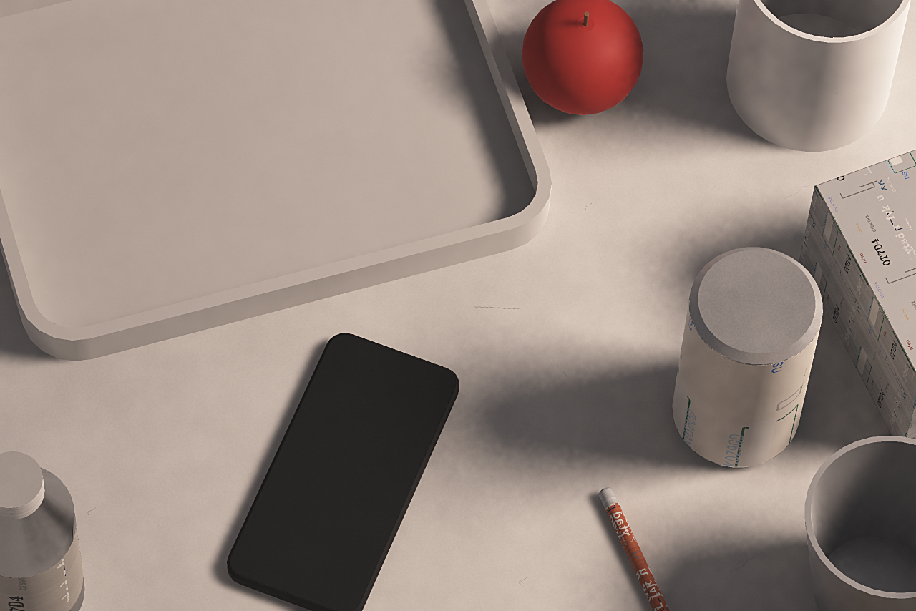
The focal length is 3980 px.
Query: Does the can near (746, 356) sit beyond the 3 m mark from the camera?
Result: No
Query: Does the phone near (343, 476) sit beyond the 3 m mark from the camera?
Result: No
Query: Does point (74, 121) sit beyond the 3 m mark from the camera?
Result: No
